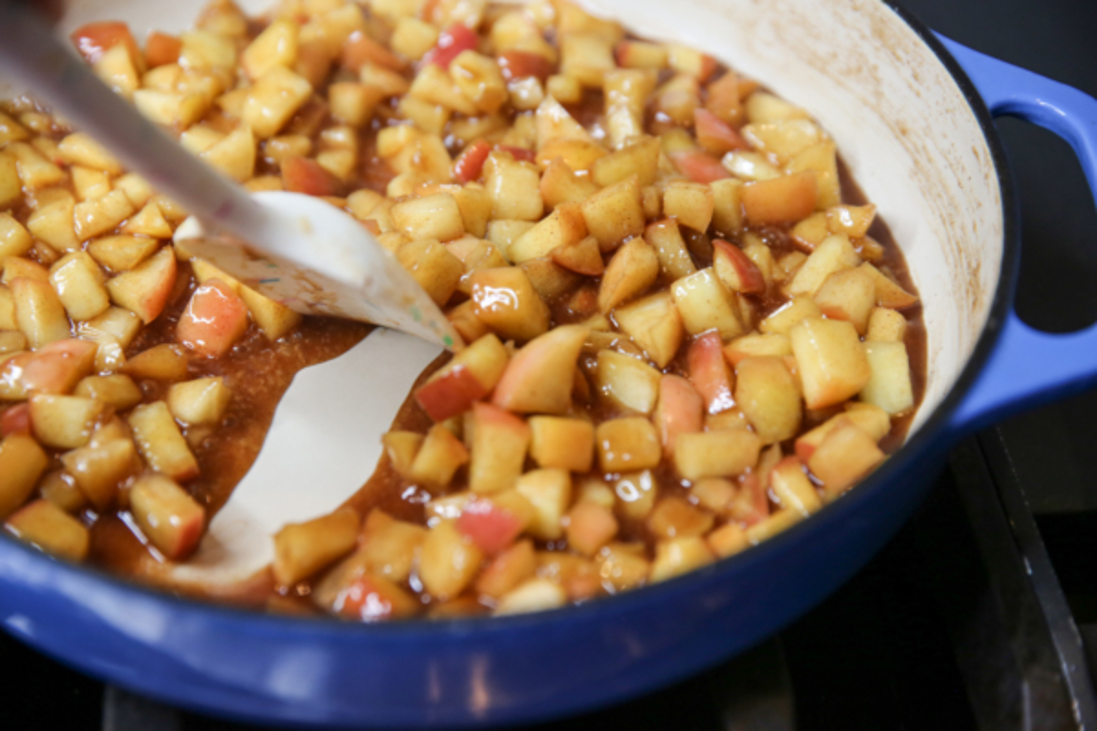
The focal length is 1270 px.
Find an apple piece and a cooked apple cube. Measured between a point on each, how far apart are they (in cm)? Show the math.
Apple piece: pixel (542, 373), depth: about 28.7 cm
Cooked apple cube: pixel (829, 360), depth: about 29.9 cm
Gap across the image: about 6.8 cm
Depth gap = 29.9 - 28.7 = 1.2 cm
Straight-line distance = sqrt(gap across the image^2 + depth gap^2) = sqrt(6.8^2 + 1.2^2) = 6.9 cm
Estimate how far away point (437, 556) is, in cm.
26.7
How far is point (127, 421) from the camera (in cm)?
29.9
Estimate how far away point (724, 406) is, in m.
0.30
